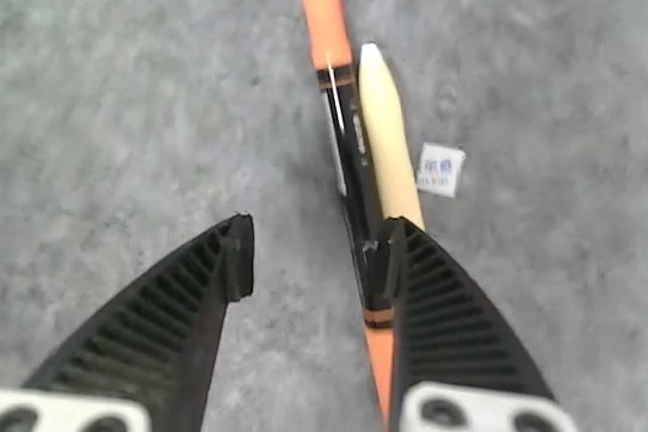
Tell me if the small white label is wider than 2.8 cm.
No.
Say the depth of the orange-capped black pen @ (340,134). A rough figure will do.
~15 cm.
What distance is the cream pen @ (388,140) from the camera at? A rough figure will do.
~15 cm.
Please estimate how far the small white label @ (440,167) lies from the cream pen @ (388,140). A rough figure will do.
~2 cm.
